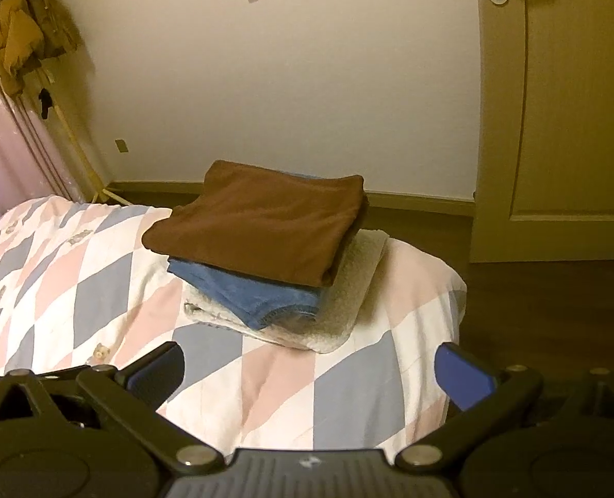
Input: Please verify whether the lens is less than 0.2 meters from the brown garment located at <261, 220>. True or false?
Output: false
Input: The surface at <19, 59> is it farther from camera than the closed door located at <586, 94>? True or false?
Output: true
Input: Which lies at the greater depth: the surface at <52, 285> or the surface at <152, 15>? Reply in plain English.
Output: Between the surface at <52, 285> and the surface at <152, 15>, the object deeper in the scene is the surface at <152, 15>.
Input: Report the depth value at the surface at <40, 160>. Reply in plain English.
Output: The estimated depth of the surface at <40, 160> from the camera is 1.76 meters.
